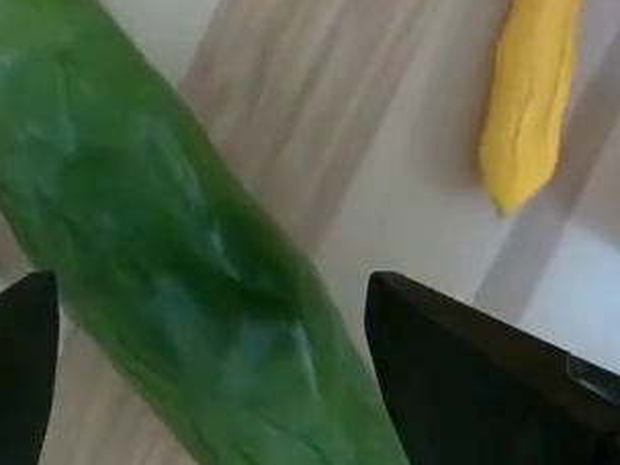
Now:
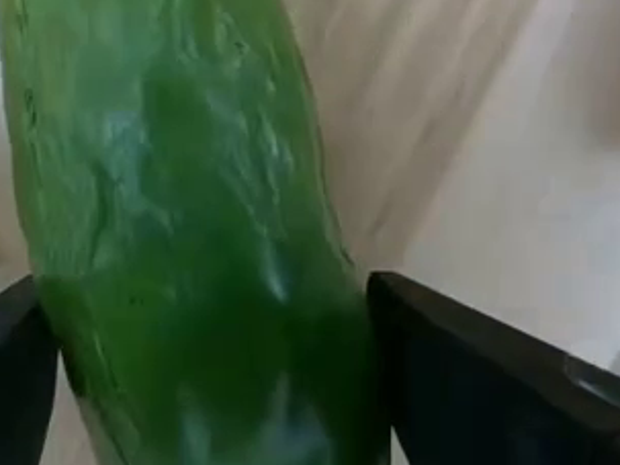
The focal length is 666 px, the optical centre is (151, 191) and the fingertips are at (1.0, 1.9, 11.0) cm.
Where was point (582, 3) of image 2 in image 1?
[426, 95]
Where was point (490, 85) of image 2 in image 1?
[367, 149]
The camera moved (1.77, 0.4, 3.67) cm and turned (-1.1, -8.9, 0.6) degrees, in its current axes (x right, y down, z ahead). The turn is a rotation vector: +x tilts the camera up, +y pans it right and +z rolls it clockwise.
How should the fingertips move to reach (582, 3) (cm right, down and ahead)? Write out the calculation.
In image 1: (426, 95)
Lens distortion: small
With the camera's turn undone = (426, 95) rotated by (1.1, 8.9, -0.6) degrees = (556, 70)
Parallax in y = 70 - 3 = 67 px
Pixels from centre = 70 - 191 = -121 px
Depth = (focal length * move down - pixels from centre * move ahead) / parallax = (666 * 0.4 - (-121) * 3.67) / 67 = (266.4 - (-444.07)) / 67 = 710.47 / 67 = 10.6 cm
Right of the camera = (x - centre x) * depth / focal length = (582 - 151) * 10.6 / 666 = 6.9 cm
Down from the camera = (y - centre y) * depth / focal length = (3 - 191) * 10.6 / 666 = -3.0 cm
Offset = (right, down, depth) - fingertips = (6.9, -3.0, 10.6) - (1.0, 1.9, 11.0) = (5.9, -4.9, -0.4) cm
Between the fingers? no
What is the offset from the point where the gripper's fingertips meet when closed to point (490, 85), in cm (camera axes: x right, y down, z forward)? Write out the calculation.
In image 1: (367, 149)
Lens distortion: small
With the camera's turn undone = (367, 149) rotated by (1.1, 8.9, -0.6) degrees = (488, 130)
Parallax in y = 130 - 85 = 45 px
Pixels from centre = 130 - 191 = -61 px
Depth = (focal length * move down - pixels from centre * move ahead) / parallax = (666 * 0.4 - (-61) * 3.67) / 45 = (266.4 - (-223.87)) / 45 = 490.27 / 45 = 10.9 cm
Right of the camera = (x - centre x) * depth / focal length = (490 - 151) * 10.9 / 666 = 5.5 cm
Down from the camera = (y - centre y) * depth / focal length = (85 - 191) * 10.9 / 666 = -1.7 cm
Offset = (right, down, depth) - fingertips = (5.5, -1.7, 10.9) - (1.0, 1.9, 11.0) = (4.5, -3.6, -0.1) cm
Between the fingers? no
